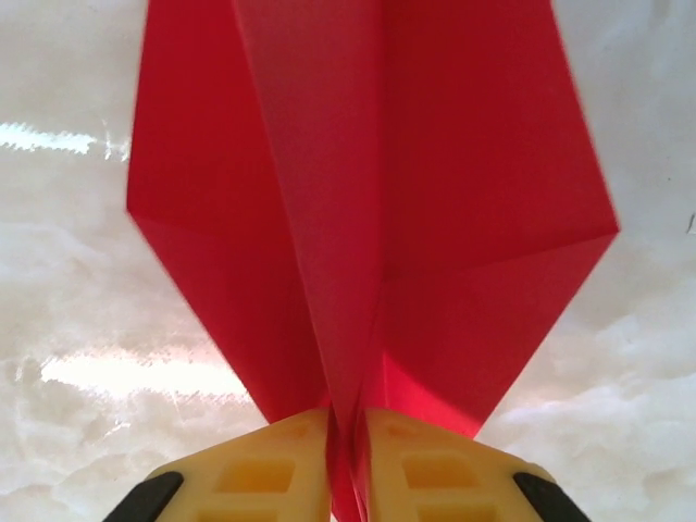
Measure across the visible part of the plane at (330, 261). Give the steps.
True size: about 10.5 cm
Opposite edges: (161, 261), (597, 261)
Size in pixels = 597 - 161 = 436 px
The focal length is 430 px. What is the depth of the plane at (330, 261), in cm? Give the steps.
Depth = focal length * true size / size in pixels = 430 * 10.5 / 436 = 10.4 cm
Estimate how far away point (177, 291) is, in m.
0.10
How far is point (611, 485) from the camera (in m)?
0.13
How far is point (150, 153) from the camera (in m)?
0.09
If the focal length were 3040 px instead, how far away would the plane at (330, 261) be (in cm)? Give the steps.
Depth = focal length * true size / size in pixels = 3040 * 10.5 / 436 = 73.2 cm
